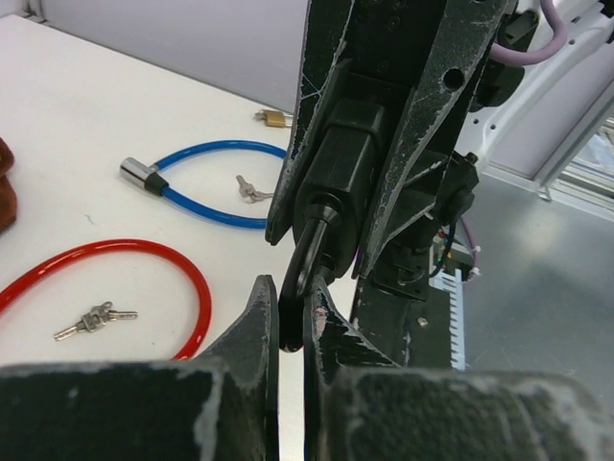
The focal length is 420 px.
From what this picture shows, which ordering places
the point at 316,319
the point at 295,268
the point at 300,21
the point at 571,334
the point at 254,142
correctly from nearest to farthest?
the point at 316,319, the point at 295,268, the point at 571,334, the point at 254,142, the point at 300,21

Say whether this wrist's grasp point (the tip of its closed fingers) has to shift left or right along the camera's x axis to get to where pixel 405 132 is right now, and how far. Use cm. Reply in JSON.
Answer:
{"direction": "right", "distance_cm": 4.1}

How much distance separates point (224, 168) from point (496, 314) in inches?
15.79

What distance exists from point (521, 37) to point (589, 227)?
565mm

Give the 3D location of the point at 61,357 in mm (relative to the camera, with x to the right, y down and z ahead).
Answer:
(-208, 108, 345)

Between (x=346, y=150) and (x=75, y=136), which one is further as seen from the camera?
(x=75, y=136)

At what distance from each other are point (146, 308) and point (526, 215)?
1.986 feet

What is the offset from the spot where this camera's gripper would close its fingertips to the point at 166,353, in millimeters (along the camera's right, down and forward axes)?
(-123, 93, 223)

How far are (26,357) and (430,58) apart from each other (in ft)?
1.23

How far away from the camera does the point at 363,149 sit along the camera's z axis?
146 mm

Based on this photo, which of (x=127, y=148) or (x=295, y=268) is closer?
(x=295, y=268)

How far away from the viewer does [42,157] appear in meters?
0.50

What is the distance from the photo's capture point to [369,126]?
0.496 feet

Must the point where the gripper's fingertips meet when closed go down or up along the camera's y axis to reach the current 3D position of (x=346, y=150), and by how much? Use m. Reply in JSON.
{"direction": "up", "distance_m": 0.047}

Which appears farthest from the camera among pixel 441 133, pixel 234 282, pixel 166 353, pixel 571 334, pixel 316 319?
pixel 571 334

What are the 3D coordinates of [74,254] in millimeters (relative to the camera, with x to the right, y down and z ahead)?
(-233, 24, 409)

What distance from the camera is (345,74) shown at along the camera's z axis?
180 mm

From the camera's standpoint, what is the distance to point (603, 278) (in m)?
0.62

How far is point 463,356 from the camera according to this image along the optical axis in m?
0.45

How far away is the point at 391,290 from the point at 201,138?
1.139 ft

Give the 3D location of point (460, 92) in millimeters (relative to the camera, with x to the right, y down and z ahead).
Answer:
(58, -52, 158)

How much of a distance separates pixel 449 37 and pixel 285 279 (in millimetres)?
110

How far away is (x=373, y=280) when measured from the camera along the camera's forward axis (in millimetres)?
491

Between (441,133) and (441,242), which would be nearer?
(441,133)

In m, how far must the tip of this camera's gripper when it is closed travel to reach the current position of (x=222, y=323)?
0.28

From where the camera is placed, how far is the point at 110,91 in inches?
24.86

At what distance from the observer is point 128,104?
62.2cm
